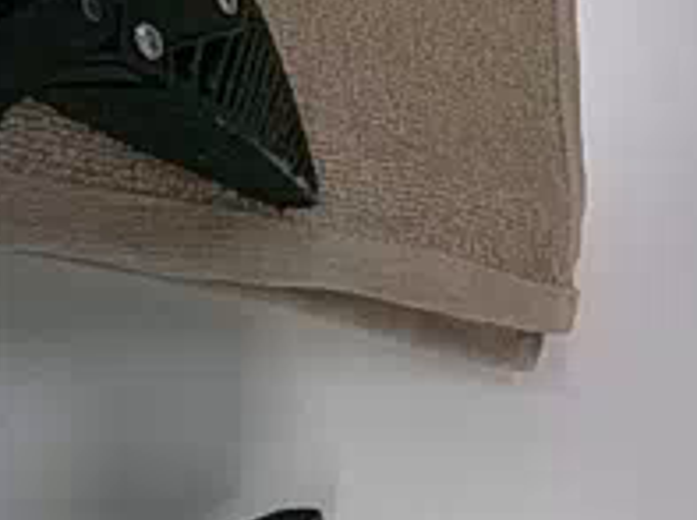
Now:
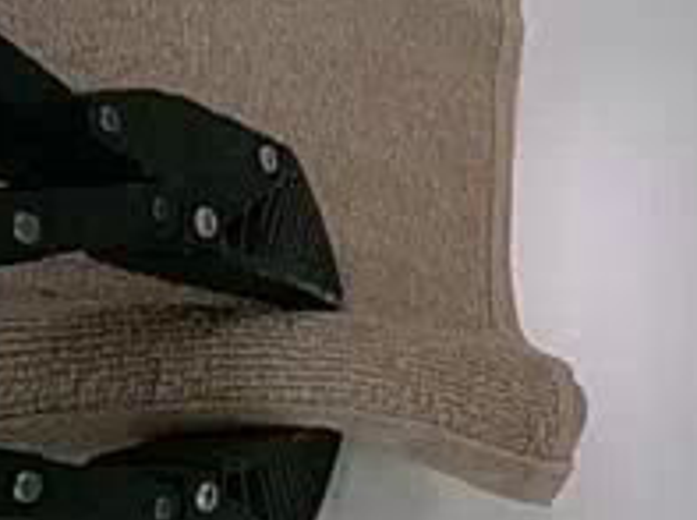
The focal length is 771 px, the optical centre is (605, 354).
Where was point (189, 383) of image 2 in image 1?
moved
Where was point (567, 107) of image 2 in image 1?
out of view
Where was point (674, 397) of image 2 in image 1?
out of view
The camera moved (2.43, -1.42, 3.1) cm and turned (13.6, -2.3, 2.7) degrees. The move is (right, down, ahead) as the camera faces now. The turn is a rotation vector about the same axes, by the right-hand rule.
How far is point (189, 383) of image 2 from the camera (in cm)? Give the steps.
Same point in image 1: it moved, so can't triangulate
Estimated depth ≈ 16.7 cm
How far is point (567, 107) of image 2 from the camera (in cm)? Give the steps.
Same point in image 1: out of view, so can't triangulate
Estimated depth ≈ 33.5 cm
